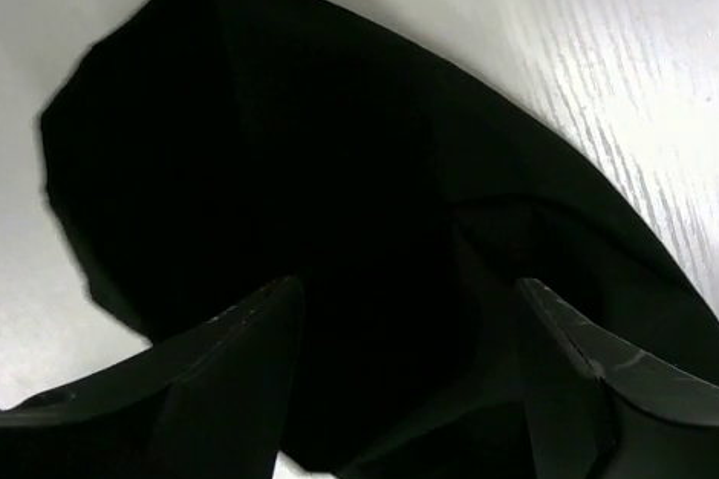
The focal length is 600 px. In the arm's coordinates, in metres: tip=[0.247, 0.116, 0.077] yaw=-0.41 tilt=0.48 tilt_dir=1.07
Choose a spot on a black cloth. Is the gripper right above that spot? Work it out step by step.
Black cloth: at (329, 187)
Going straight down, the gripper lands at: (412, 198)
Error right in the image: about -0.028 m
Error up in the image: about 0.005 m
Image right, in the arm's axes = (cos(yaw), sin(yaw)) = (cos(-0.41), sin(-0.41)) = (0.917, -0.399)
Image up, in the arm's axes = (-sin(yaw), cos(yaw)) = (0.399, 0.917)
Move = error right * image right + error up * image up = -0.028 * (0.917, -0.399) + 0.005 * (0.399, 0.917) = (-0.024, 0.016) m
Target = tip + move = (0.247, 0.116) + (-0.024, 0.016) = (0.223, 0.132) m
Distance to move = sqrt((-0.024)^2 + 0.016^2) = 0.029 m
Lined up (within 0.02 m)? 0.029 >= 0.02, so no
